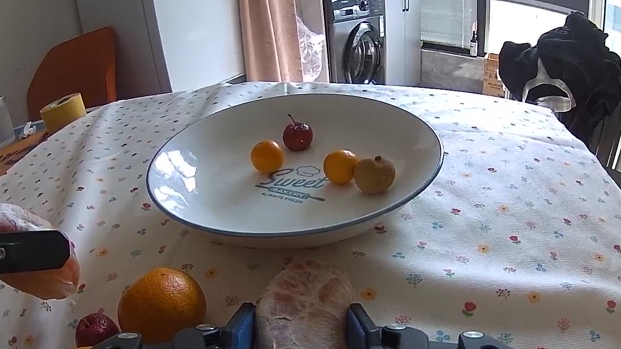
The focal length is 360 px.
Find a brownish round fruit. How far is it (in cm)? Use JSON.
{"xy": [374, 173], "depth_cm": 22.5}
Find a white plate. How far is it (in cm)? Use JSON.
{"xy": [207, 178], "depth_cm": 26.7}
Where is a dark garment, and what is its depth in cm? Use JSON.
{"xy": [567, 67], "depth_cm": 74.4}
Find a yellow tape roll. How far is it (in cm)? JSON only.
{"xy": [61, 111], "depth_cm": 45.4}
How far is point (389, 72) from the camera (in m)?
2.029
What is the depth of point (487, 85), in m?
1.952
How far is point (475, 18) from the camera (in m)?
2.075
